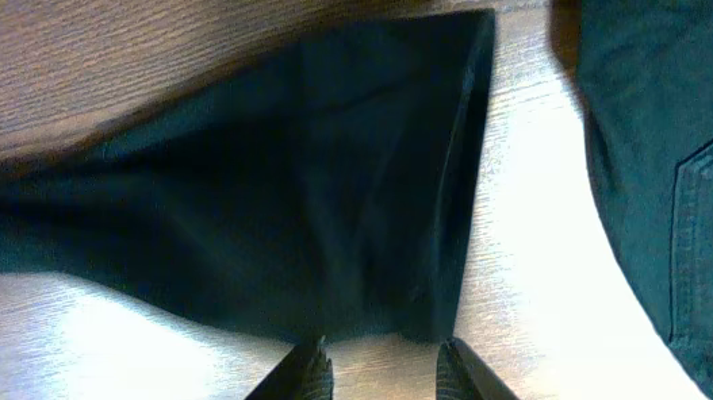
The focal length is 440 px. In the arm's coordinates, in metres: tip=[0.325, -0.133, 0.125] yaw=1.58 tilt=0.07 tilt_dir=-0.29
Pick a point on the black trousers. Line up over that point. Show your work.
Black trousers: pixel (698, 72)
Spot straight below the gripper: (390, 147)
Error right in the picture ≈ 0.125 m
Error up in the picture ≈ 0.038 m
Picture right, in the arm's axes = (cos(yaw), sin(yaw)) = (cos(1.58), sin(1.58)) = (-0.009, 1.000)
Picture up, in the arm's axes = (-sin(yaw), cos(yaw)) = (-1.000, -0.009)
Move = error right · picture right + error up · picture up = 0.125 · (-0.009, 1.000) + 0.038 · (-1.000, -0.009) = (-0.039, 0.125) m
New position = tip + move = (0.325, -0.133) + (-0.039, 0.125) = (0.286, -0.008) m
Distance to move = √((-0.039)² + 0.125²) = 0.131 m
Lined up to begin with (within 0.02 m)? 0.131 ≥ 0.02, so no
